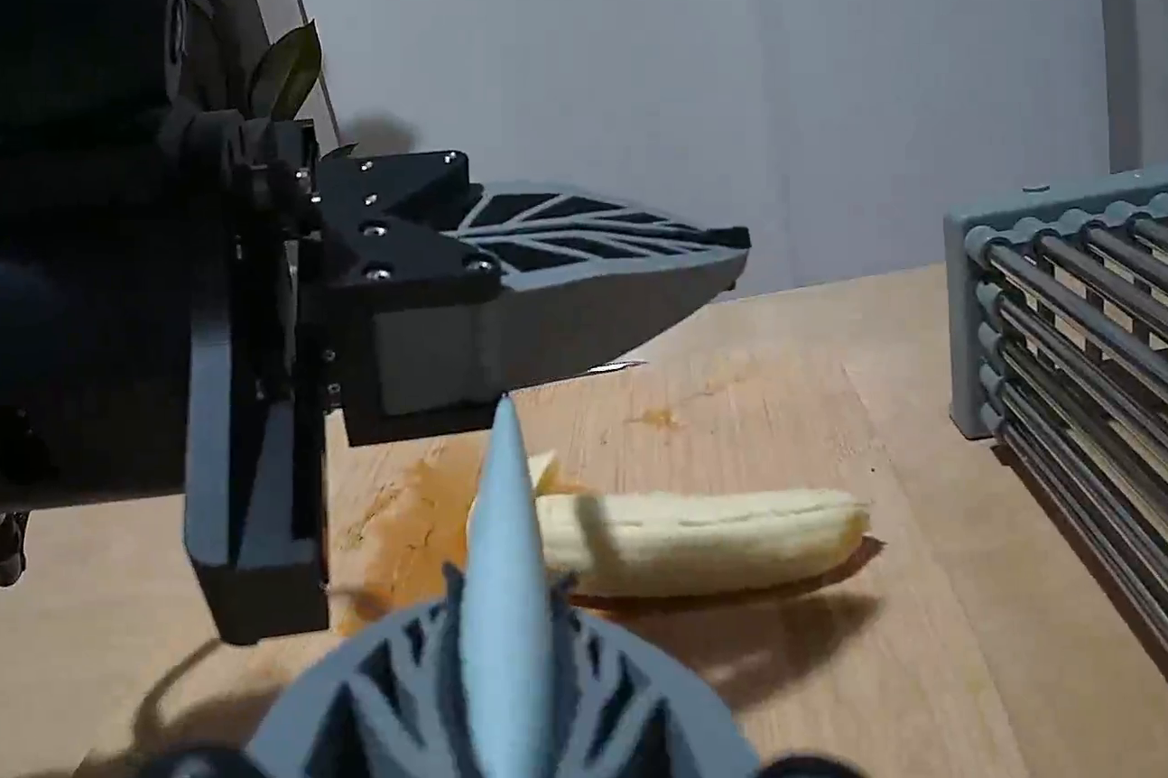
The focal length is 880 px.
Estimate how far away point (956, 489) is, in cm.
30.4
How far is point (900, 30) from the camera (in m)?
1.292
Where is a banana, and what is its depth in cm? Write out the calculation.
Location: (631, 545)
Endpoints: (702, 496), (703, 594)
Size in pixels = √((703 - 702)² + (594 - 496)²) = 98 px
True size ≈ 2.8 cm
Depth = focal length × true size / size in pixels = 880 × 2.8 / 98 = 25.1 cm
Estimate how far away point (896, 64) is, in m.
1.312
